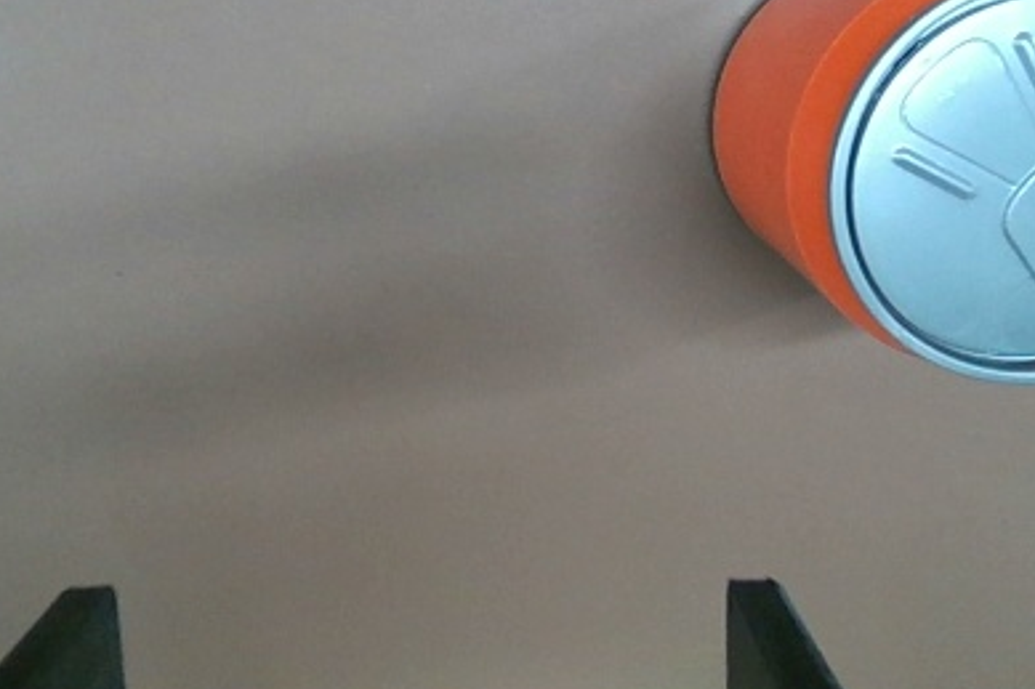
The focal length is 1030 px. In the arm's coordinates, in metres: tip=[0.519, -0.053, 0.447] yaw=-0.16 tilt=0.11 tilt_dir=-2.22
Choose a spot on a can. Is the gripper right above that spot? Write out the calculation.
Can: at (999, 144)
Where the gripper would land: (507, 157)
Offset right in the picture: about 0.195 m
Offset up in the picture: about 0.035 m
Picture right, in the arm's axes = (cos(yaw), sin(yaw)) = (cos(-0.16), sin(-0.16)) = (0.987, -0.159)
Picture up, in the arm's axes = (-sin(yaw), cos(yaw)) = (0.159, 0.987)
Move = offset right * picture right + offset up * picture up = 0.195 * (0.987, -0.159) + 0.035 * (0.159, 0.987) = (0.198, 0.004) m
New position = tip + move = (0.519, -0.053) + (0.198, 0.004) = (0.717, -0.049) m
Length of the move = sqrt(0.198^2 + 0.004^2) = 0.198 m
Lined up (within 0.02 m)? 0.198 >= 0.02, so no
